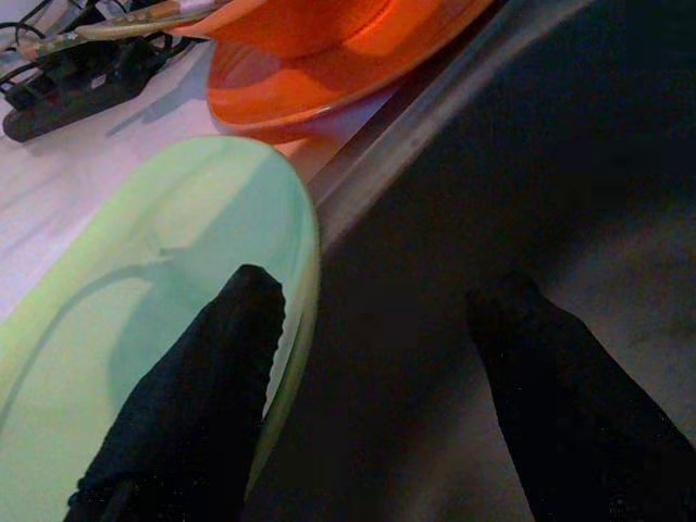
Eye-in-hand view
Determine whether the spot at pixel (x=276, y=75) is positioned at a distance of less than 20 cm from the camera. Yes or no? no
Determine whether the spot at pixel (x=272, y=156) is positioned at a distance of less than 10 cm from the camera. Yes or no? no
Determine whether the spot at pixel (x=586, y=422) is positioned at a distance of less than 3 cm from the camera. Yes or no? no
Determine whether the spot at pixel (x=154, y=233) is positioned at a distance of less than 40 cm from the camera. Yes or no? yes
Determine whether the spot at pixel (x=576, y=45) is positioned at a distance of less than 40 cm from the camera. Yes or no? yes
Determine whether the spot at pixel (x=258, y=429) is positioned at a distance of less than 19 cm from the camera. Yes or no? yes
